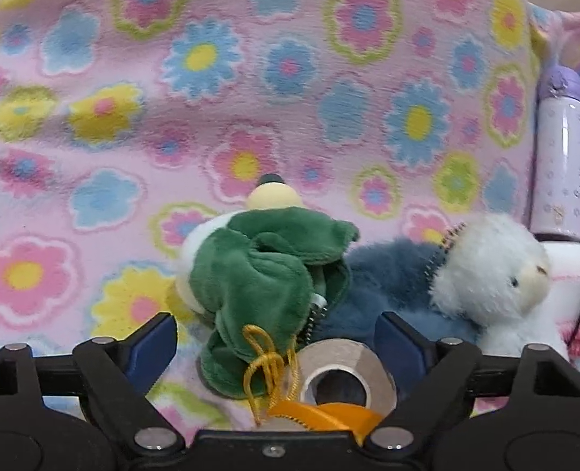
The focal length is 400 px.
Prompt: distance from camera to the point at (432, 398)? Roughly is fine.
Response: 73 millimetres

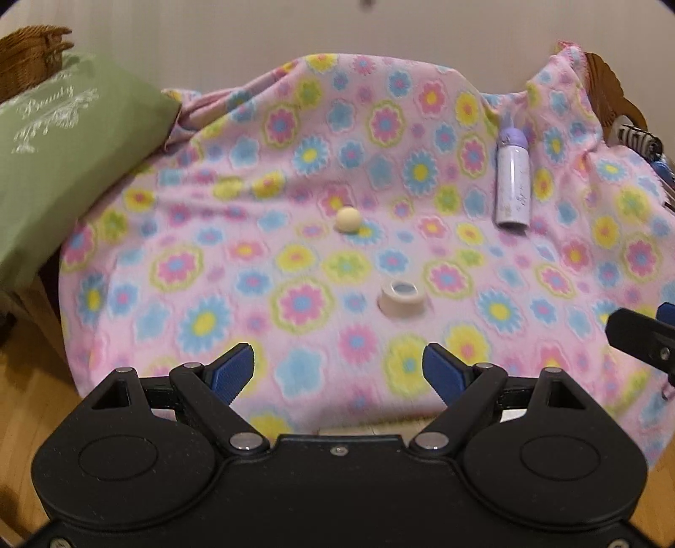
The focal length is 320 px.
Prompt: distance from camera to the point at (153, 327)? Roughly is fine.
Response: 297 millimetres

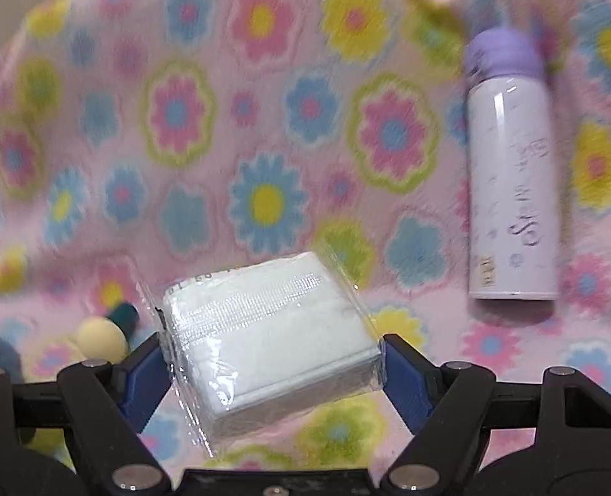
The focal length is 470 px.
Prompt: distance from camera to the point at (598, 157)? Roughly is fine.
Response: 277 millimetres

